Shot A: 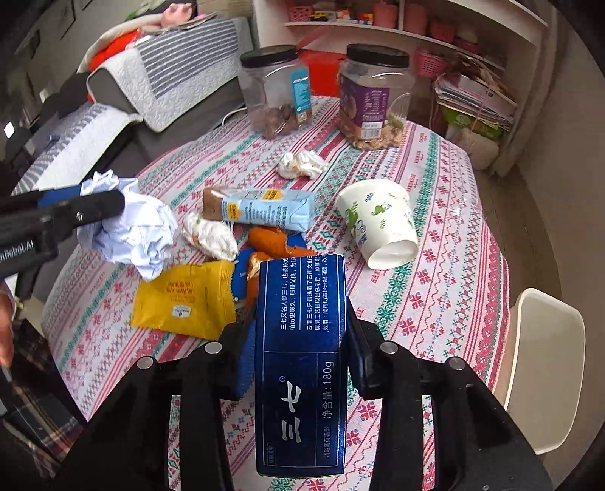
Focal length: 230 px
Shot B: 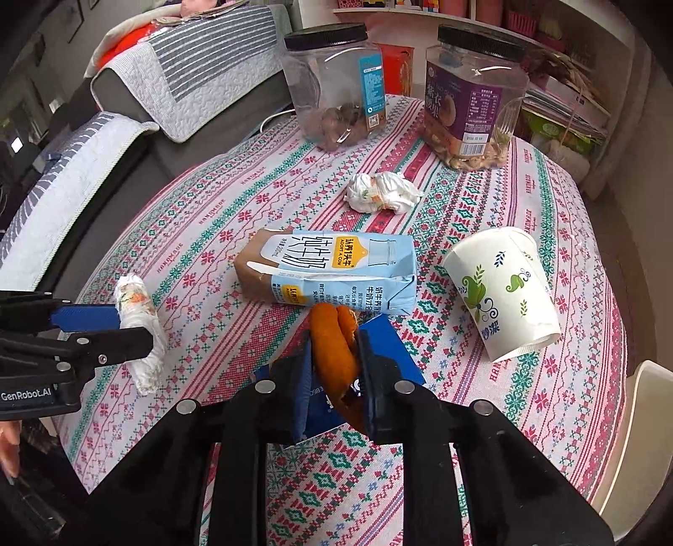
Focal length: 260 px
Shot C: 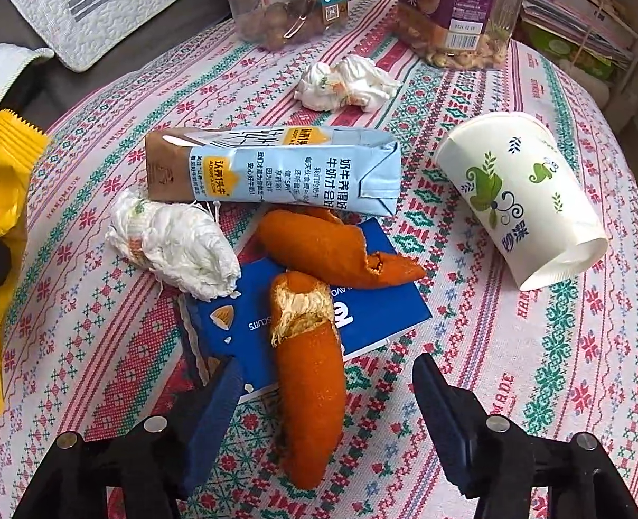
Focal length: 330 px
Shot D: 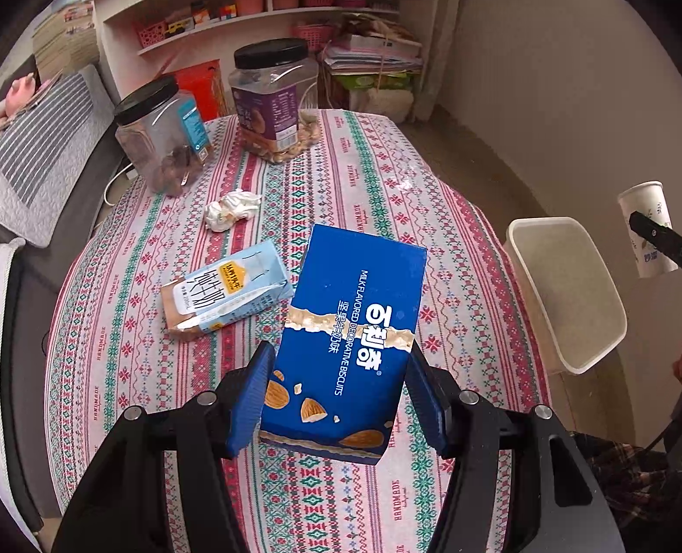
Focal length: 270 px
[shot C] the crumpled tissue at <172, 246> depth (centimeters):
13.0
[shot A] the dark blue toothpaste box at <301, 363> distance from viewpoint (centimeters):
8.9
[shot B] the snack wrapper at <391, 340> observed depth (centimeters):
15.7
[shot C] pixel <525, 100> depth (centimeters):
22.0
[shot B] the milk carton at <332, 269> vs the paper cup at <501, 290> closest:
paper cup
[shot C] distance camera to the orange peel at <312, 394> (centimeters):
10.3
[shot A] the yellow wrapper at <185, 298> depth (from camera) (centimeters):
21.3
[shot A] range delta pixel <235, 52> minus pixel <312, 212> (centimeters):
48.0
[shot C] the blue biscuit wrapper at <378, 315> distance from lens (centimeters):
12.6
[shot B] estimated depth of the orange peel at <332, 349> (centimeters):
10.5
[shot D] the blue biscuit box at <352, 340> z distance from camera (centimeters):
10.4
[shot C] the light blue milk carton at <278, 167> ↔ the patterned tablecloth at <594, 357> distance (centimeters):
18.9
